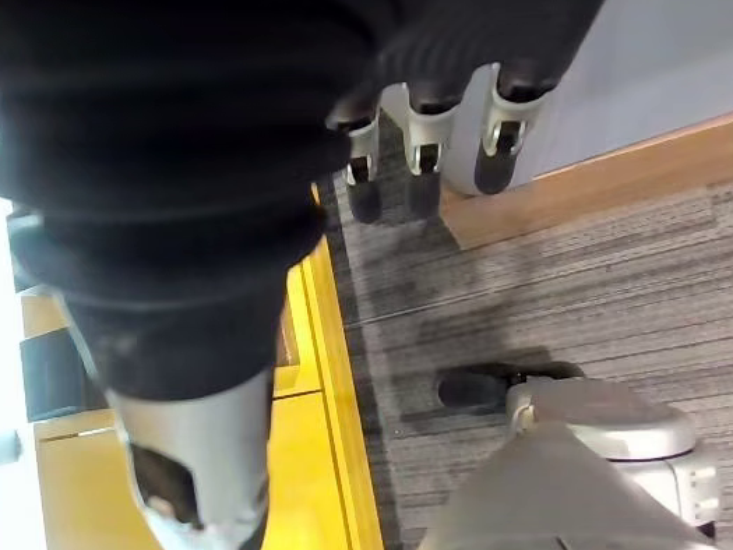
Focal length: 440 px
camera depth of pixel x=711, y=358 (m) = 0.59
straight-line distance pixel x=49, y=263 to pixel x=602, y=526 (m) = 0.15
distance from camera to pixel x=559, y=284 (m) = 0.64
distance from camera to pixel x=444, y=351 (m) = 0.68
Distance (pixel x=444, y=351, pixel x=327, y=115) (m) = 0.64
